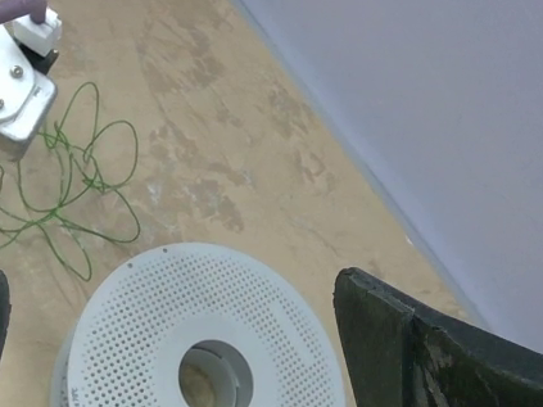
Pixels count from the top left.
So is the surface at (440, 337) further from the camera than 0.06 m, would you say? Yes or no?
Yes

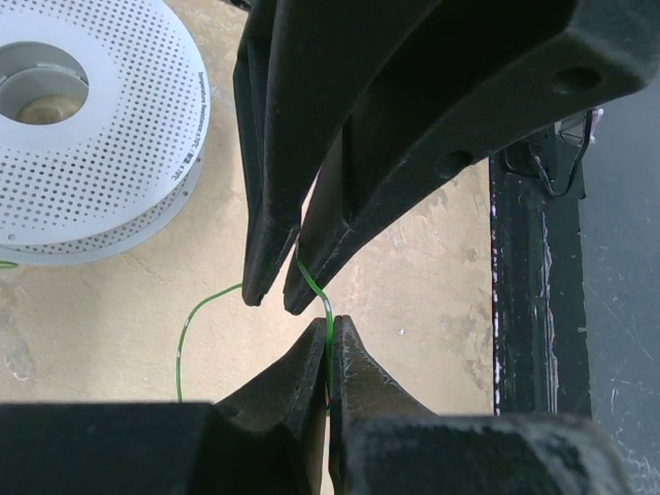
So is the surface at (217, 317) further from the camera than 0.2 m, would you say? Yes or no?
Yes

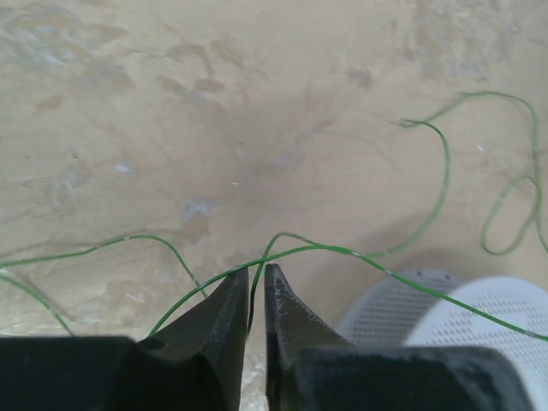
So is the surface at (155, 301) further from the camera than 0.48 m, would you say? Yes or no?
No

